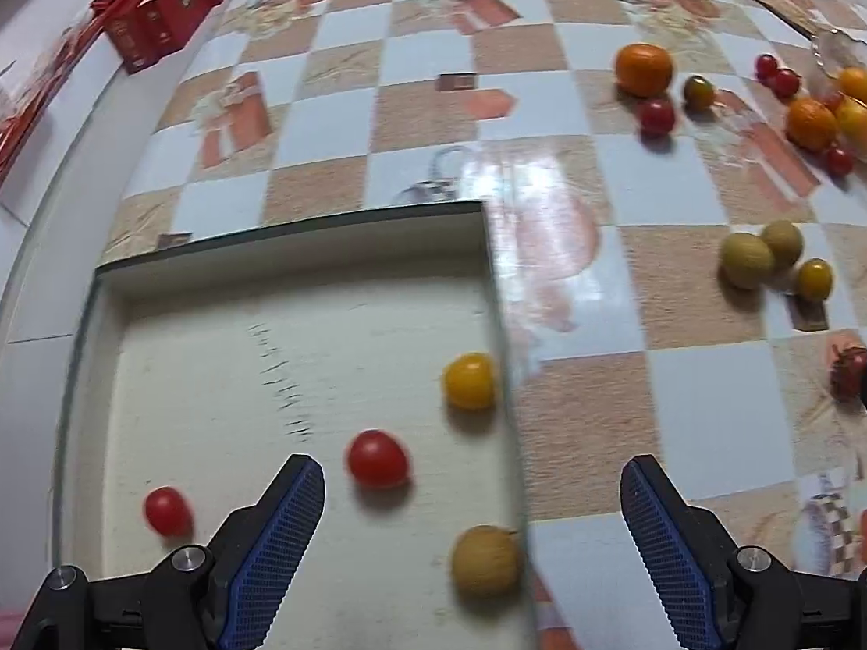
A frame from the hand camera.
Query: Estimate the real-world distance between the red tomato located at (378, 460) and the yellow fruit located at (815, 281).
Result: 21.3 centimetres or so.
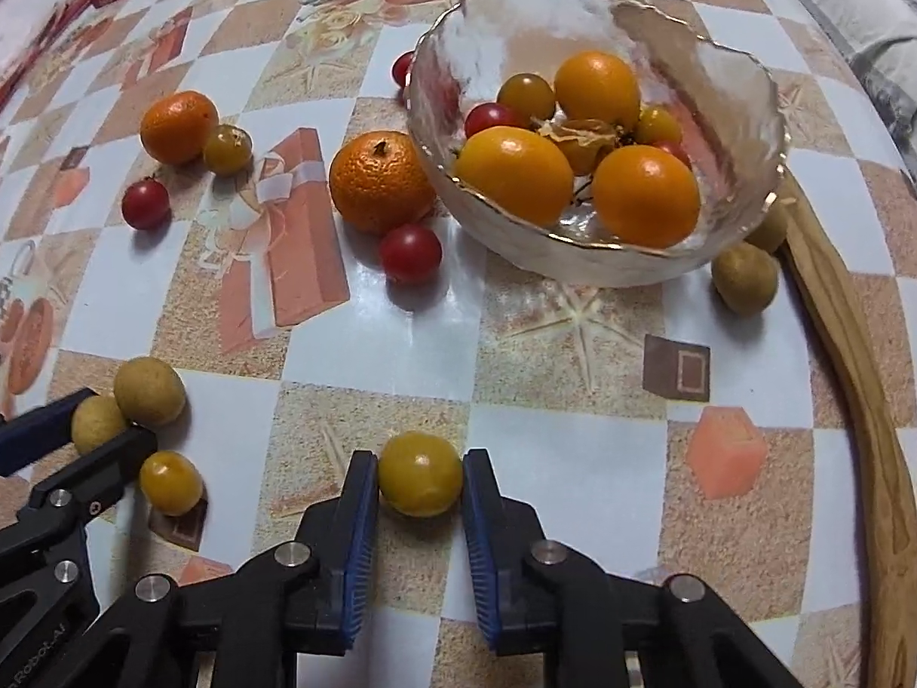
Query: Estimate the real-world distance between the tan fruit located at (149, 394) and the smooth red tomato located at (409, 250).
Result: 9.9 centimetres or so.
